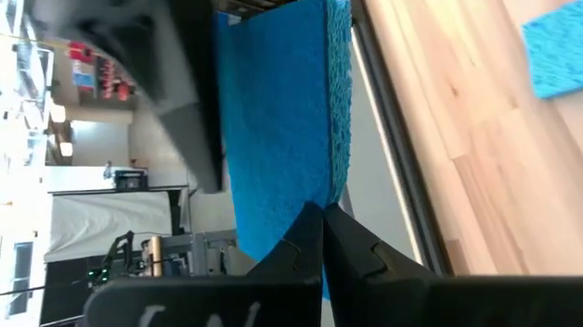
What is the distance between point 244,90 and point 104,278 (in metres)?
2.70

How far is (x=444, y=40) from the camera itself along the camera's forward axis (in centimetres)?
31.6

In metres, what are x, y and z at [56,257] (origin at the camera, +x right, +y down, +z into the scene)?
(-2.681, 1.068, 3.413)

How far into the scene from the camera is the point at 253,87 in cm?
11.4

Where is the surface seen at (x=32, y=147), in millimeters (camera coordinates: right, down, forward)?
(-3562, -217, 4136)

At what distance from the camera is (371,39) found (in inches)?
15.73

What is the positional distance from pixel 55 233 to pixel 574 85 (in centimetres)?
454.0

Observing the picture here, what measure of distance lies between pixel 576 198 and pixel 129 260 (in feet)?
9.13

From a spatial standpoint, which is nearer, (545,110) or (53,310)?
(545,110)

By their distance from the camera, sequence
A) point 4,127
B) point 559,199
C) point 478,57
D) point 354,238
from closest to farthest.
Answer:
point 354,238, point 559,199, point 478,57, point 4,127

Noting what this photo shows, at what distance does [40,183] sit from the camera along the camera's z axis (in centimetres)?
409.5

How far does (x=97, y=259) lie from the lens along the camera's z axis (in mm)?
3558

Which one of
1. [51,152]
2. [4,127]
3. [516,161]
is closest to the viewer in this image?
[516,161]

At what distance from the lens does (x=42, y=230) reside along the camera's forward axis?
3703 millimetres

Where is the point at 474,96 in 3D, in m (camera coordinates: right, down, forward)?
(0.178, -0.065, 0.287)

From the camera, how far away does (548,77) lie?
0.23m

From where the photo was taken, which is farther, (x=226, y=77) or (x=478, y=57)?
(x=478, y=57)

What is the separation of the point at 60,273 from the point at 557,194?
4319mm

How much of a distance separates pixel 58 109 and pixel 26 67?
0.69 metres

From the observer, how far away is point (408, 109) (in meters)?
0.35

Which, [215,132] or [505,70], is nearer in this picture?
[215,132]

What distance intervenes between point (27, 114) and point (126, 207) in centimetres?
189.6

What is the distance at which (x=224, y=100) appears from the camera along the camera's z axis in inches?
4.95
